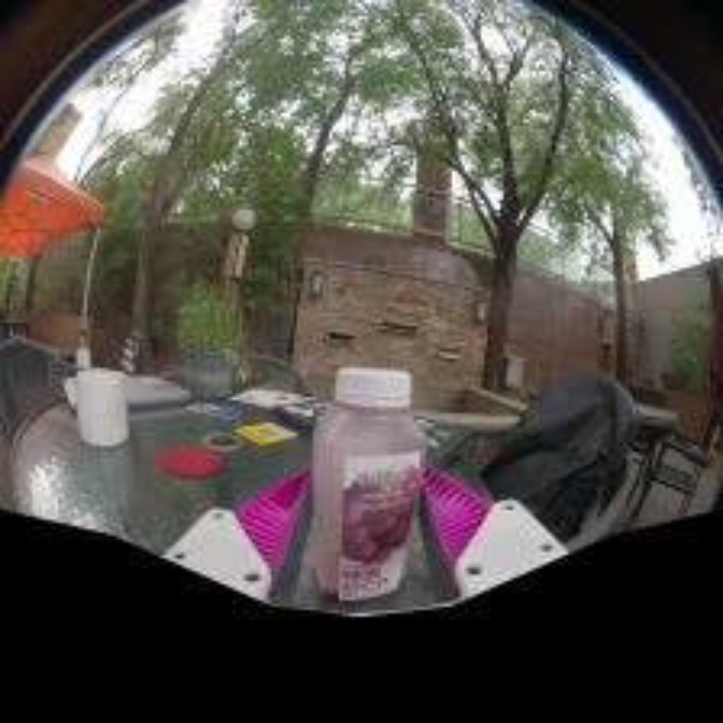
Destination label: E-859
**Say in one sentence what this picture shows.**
A gripper with magenta fingers is around a bottle of pinkish-purple drink at an outdoor glass-topped table, with trees and a stone wall behind.

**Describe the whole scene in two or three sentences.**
This is an outdoor patio with a dark glass-topped table holding a white mug, a red disc, a ring, some cards or papers and a potted plant. In the foreground, a bottle with a white cap and grapes on its label sits between magenta gripper fingers. Behind the table are trees, a stone-faced wall, an orange canopy and a chair with a dark cover or garment over it.

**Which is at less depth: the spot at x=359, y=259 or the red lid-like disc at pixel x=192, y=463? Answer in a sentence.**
The red lid-like disc at pixel x=192, y=463 is closer to the camera.

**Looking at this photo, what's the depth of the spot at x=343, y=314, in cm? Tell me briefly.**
About 334 cm from the camera.

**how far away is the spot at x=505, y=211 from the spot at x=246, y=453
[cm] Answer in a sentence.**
They're about 430 cm apart.

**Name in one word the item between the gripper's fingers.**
Bottle

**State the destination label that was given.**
The destination label is E-859.

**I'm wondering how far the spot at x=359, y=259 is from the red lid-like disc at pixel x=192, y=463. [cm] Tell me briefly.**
Somewhere around 329 cm.

